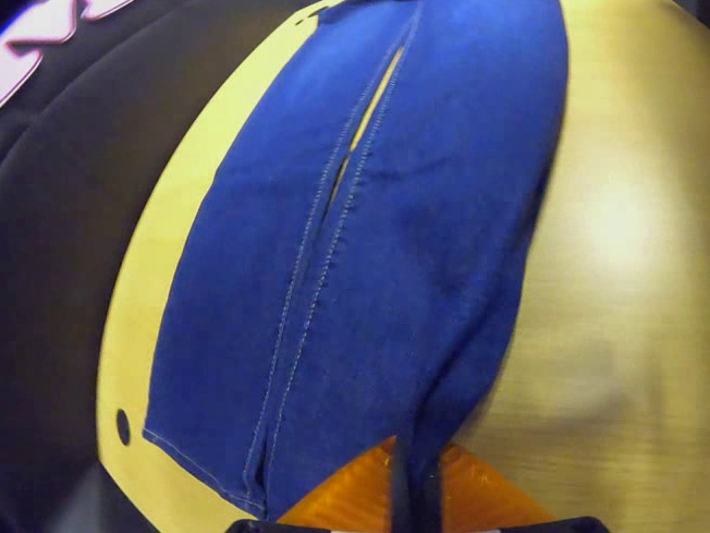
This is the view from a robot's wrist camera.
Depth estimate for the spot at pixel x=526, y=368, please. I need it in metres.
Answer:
0.137 m.
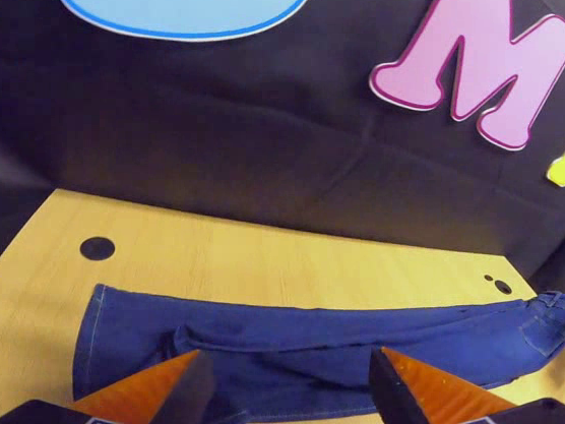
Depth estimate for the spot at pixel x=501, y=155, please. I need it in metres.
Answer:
0.479 m.
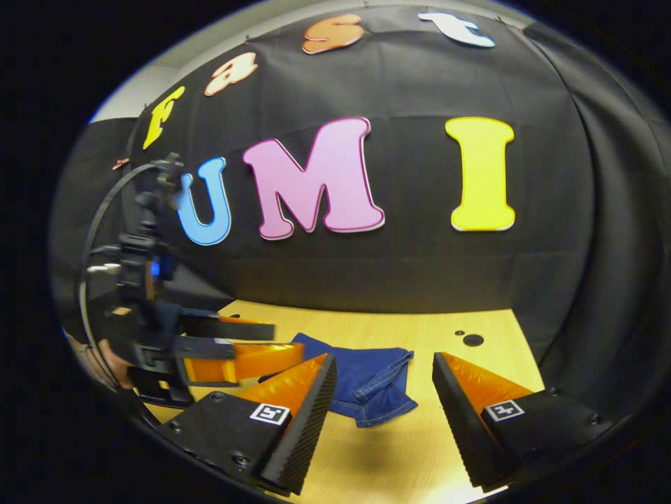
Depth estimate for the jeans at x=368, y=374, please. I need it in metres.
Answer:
0.420 m.
